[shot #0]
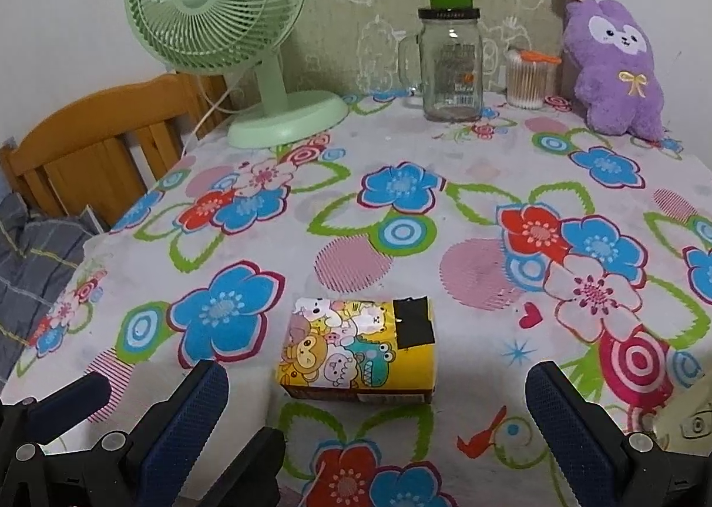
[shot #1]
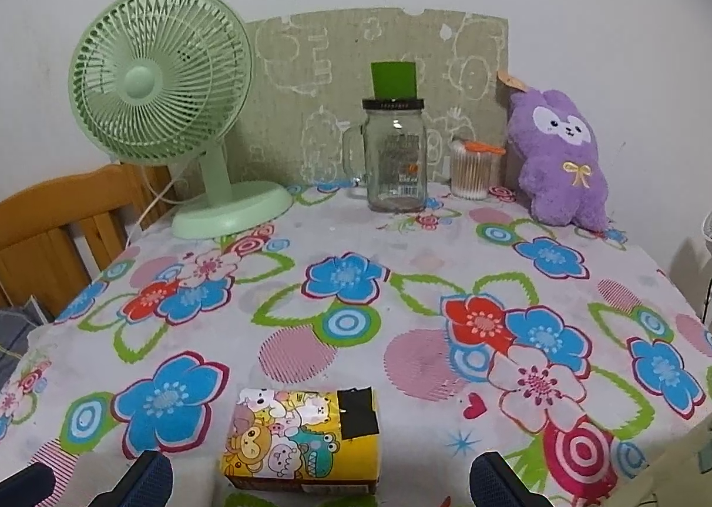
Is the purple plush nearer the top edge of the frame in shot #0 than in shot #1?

yes

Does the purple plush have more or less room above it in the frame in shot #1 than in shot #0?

more

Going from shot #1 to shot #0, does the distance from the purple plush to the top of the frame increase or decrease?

decrease

